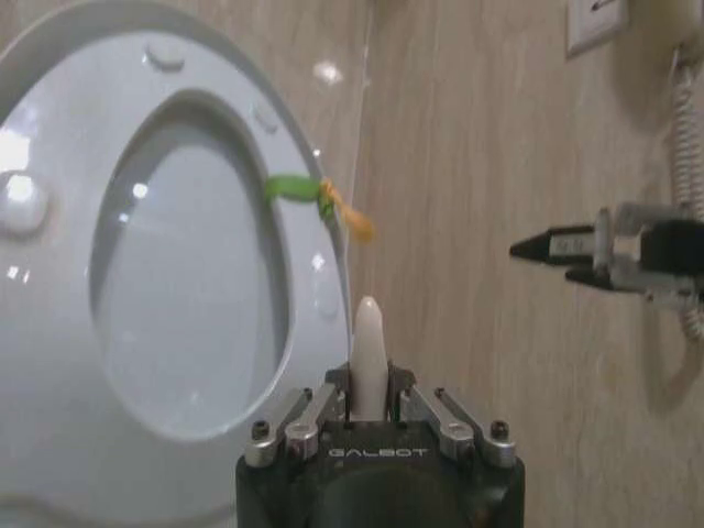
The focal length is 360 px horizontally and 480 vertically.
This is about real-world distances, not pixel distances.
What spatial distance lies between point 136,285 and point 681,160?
70.0 cm

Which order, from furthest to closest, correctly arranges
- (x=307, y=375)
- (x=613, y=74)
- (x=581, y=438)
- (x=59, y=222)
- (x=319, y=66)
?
(x=319, y=66)
(x=613, y=74)
(x=581, y=438)
(x=307, y=375)
(x=59, y=222)

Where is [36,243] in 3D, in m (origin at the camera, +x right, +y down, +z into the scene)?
(-0.243, -0.015, 0.272)

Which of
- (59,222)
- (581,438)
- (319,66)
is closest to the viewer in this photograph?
(59,222)

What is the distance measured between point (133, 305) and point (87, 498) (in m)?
0.140

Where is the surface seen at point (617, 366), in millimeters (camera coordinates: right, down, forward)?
(374, 104, 492)

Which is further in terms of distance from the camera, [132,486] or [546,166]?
[546,166]

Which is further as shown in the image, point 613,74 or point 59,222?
point 613,74

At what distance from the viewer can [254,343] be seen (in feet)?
1.489

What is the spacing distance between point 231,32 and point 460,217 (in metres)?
0.589

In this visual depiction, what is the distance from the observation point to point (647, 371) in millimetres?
468

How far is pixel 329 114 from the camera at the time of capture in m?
0.964

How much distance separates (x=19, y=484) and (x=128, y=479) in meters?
0.070

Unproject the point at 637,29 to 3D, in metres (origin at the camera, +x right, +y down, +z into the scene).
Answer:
(0.455, -0.287, 0.557)

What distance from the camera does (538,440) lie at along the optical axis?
1.801ft

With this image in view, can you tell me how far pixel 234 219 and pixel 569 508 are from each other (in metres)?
0.559

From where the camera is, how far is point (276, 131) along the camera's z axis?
1.647ft

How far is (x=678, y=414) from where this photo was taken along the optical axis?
0.438m

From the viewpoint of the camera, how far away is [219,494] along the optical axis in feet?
1.192

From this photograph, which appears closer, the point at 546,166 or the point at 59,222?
the point at 59,222

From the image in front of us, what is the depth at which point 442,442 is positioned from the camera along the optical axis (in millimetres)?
124

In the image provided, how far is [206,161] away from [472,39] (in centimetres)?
65.4

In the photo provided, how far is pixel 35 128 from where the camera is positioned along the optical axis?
29.8 cm
